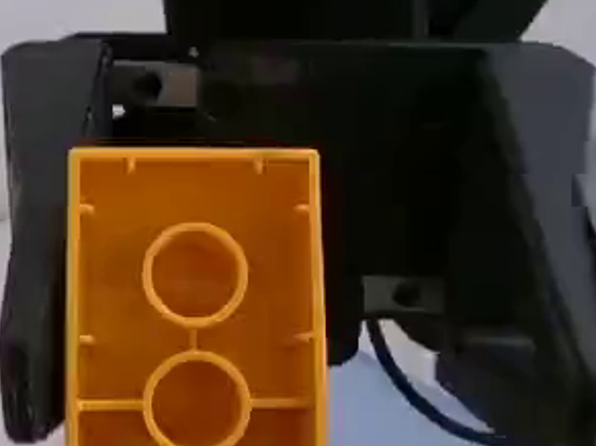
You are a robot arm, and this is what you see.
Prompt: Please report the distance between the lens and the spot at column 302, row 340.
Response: approximately 10 cm

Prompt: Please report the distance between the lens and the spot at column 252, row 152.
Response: approximately 10 cm

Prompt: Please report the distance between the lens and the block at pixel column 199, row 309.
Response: approximately 10 cm

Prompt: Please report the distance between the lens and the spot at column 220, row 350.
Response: approximately 10 cm

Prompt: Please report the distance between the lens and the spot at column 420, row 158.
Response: approximately 17 cm

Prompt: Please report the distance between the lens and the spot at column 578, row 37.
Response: approximately 75 cm

